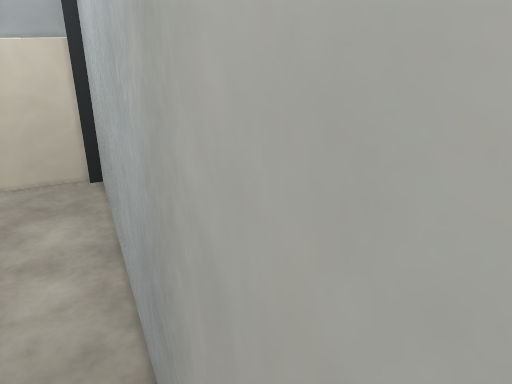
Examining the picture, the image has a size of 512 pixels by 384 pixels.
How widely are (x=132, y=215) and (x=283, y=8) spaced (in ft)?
4.18

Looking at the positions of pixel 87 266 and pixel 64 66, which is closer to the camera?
pixel 87 266

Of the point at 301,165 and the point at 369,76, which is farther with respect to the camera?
the point at 301,165

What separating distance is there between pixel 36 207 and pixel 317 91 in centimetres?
314.2

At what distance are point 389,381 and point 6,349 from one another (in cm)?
191.6

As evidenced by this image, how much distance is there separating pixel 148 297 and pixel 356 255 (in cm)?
123.6

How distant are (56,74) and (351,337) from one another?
10.946ft

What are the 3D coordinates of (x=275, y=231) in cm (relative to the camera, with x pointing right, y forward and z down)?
(1.5, 32.5, 3.1)

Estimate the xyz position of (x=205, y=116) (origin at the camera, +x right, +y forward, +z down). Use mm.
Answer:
(-55, 453, -82)

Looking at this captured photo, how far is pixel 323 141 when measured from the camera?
24.2 cm

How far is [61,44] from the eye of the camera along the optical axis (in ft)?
9.86

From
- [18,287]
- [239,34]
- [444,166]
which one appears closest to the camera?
[444,166]

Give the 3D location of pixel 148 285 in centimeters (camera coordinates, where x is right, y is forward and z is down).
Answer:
(-33.3, 129.7, 29.0)

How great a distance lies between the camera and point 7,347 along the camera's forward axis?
67.38 inches

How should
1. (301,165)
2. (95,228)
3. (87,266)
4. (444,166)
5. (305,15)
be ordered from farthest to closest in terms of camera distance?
1. (95,228)
2. (87,266)
3. (301,165)
4. (305,15)
5. (444,166)

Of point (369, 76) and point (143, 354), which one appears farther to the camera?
point (143, 354)

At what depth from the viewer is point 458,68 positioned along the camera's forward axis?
0.15 m

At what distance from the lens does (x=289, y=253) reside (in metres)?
0.31

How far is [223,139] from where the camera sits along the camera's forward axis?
40.8 centimetres

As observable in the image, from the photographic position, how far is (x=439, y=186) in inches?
6.58

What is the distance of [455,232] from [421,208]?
19mm

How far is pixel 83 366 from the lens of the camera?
162.2cm

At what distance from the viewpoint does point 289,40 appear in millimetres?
260
